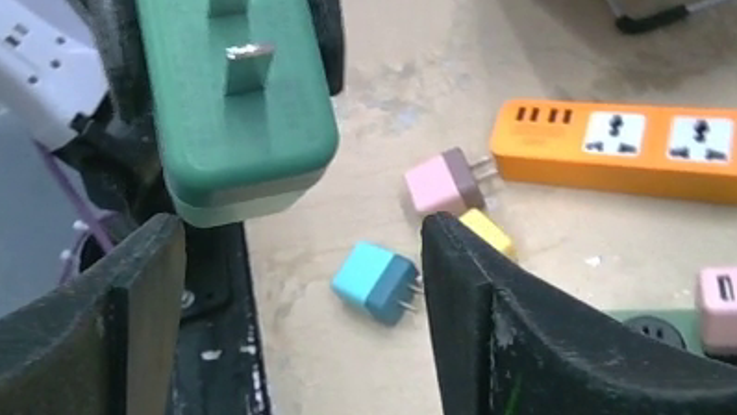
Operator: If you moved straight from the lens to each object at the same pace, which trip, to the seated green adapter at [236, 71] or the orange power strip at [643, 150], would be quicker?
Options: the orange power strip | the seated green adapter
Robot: the seated green adapter
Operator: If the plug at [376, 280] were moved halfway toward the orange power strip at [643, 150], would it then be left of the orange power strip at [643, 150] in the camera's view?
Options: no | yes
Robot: yes
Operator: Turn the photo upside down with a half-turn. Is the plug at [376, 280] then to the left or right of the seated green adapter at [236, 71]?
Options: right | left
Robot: left
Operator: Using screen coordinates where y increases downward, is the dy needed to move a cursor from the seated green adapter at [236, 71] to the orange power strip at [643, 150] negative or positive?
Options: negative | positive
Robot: positive
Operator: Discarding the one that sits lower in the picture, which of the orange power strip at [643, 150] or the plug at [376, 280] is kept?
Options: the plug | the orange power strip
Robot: the orange power strip
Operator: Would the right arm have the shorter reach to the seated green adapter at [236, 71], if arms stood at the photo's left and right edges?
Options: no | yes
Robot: no
